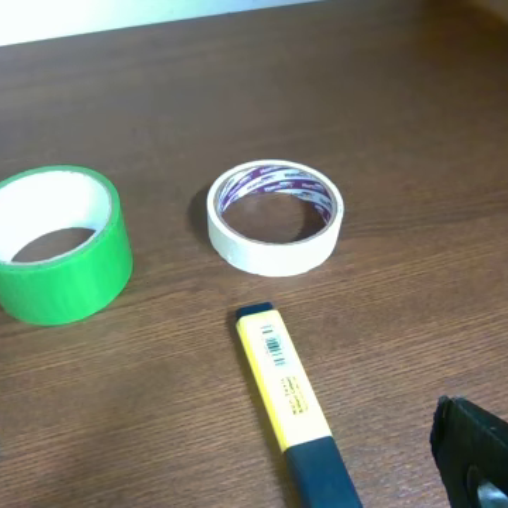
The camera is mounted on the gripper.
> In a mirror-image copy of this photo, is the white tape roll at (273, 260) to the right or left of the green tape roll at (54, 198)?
left
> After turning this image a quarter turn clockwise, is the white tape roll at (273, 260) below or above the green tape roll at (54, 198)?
below
